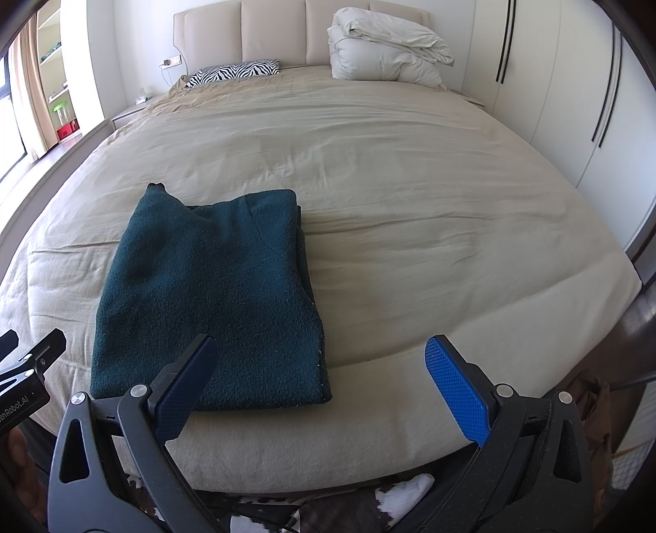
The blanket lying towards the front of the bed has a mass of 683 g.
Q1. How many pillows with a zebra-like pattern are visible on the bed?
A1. One

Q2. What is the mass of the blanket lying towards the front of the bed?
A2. The blanket has a mass of 683 g.

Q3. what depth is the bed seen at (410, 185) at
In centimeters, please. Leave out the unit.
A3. 40.4

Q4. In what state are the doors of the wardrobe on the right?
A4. Shut

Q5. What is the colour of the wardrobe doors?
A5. White

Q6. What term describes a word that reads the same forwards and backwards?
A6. A palindrome

